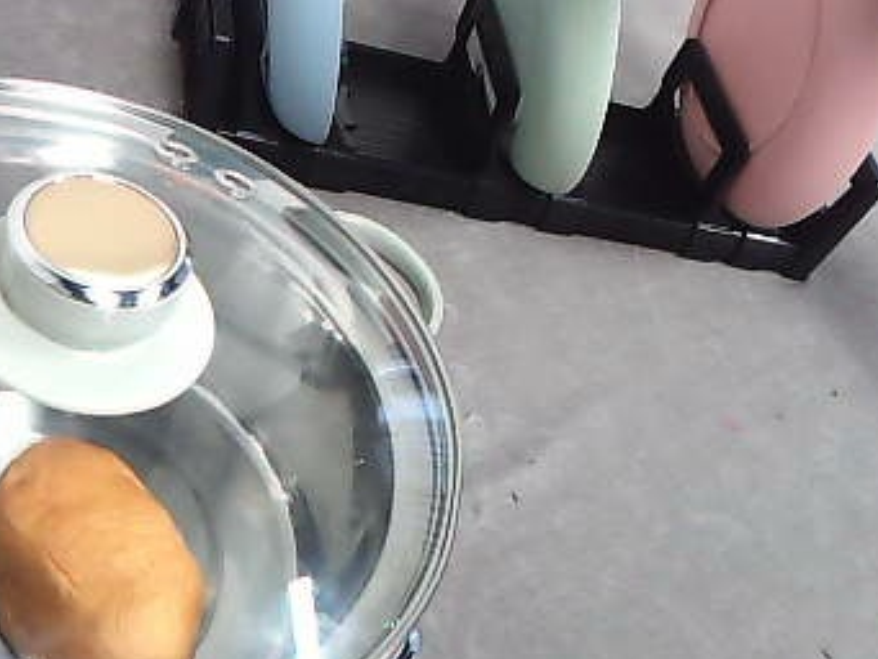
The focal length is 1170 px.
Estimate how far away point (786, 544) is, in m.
0.598
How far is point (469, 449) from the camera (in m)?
0.567
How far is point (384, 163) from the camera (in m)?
0.644
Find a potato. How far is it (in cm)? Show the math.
Position in the image: (96, 588)
Opposite edges: (11, 645), (171, 519)
Span in the image = √((171 − 11)² + (645 − 519)²) = 204 px
True span ≈ 6.2 cm
Distance = focal length × true span / span in the image = 1170 × 6.2 / 204 = 35.6 cm
